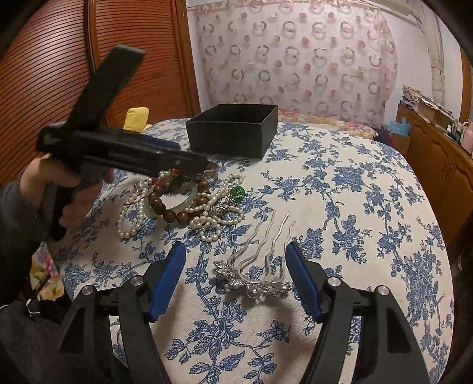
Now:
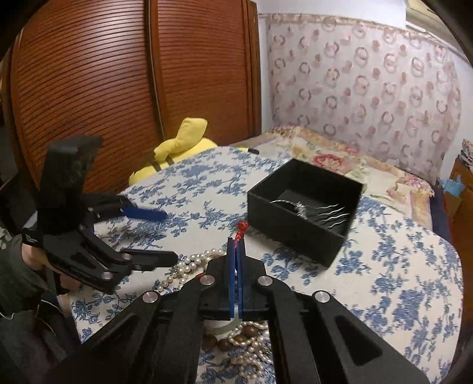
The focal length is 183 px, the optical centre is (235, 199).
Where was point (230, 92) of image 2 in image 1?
[166, 83]
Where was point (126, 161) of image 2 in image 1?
hidden
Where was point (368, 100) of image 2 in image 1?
[300, 67]
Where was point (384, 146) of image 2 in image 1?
[322, 105]
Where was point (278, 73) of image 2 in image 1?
[210, 60]
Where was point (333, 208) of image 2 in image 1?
hidden
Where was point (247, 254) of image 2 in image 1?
hidden
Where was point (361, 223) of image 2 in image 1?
[284, 136]
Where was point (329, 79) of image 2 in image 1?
[259, 55]
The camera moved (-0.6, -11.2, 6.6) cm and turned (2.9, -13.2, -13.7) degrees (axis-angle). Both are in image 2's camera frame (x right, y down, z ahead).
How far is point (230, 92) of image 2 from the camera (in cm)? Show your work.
Same point in image 1: (166, 83)
Lens distortion: too large to triangulate
Depth by eye: about 103.9 cm
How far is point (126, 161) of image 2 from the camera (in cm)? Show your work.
Same point in image 1: hidden, so can't triangulate
Depth by eye: about 76.2 cm
